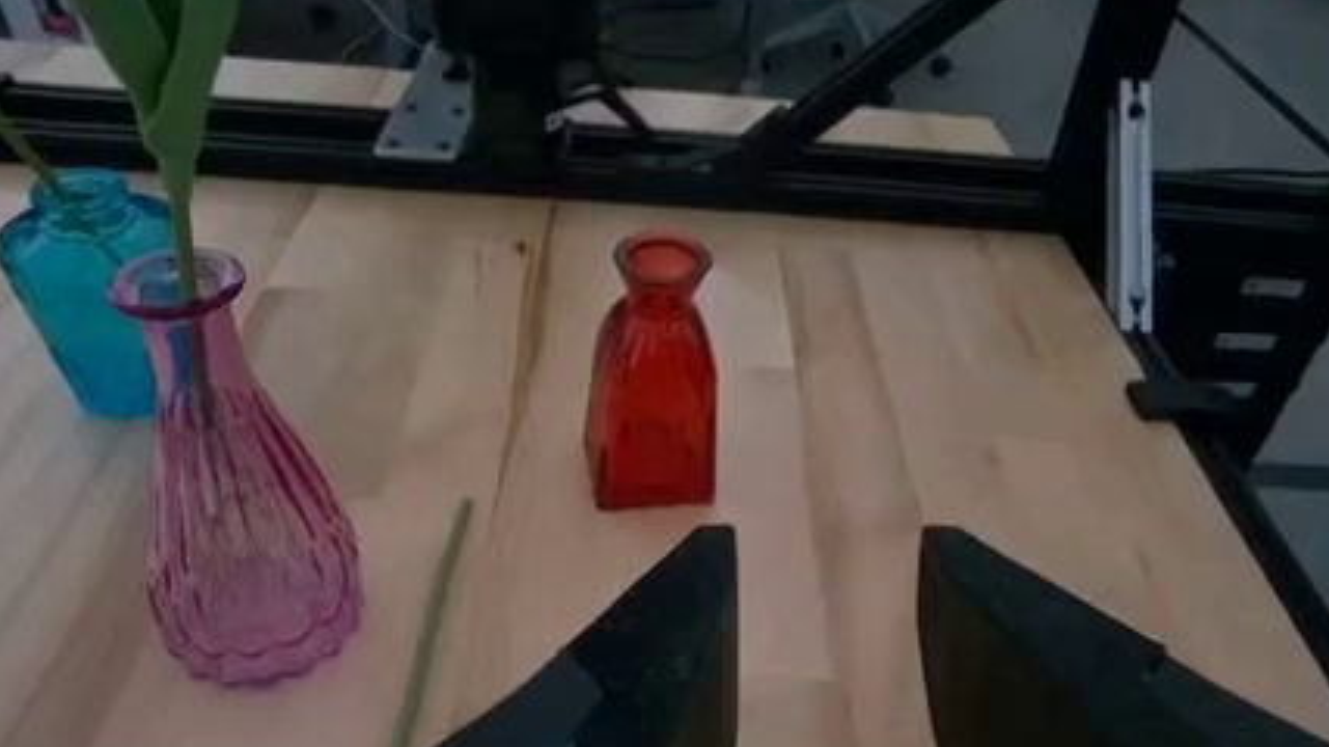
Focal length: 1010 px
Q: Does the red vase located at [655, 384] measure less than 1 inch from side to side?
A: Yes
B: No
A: B
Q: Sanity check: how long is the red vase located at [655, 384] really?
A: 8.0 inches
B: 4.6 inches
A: B
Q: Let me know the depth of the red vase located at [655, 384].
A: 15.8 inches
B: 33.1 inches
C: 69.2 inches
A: A
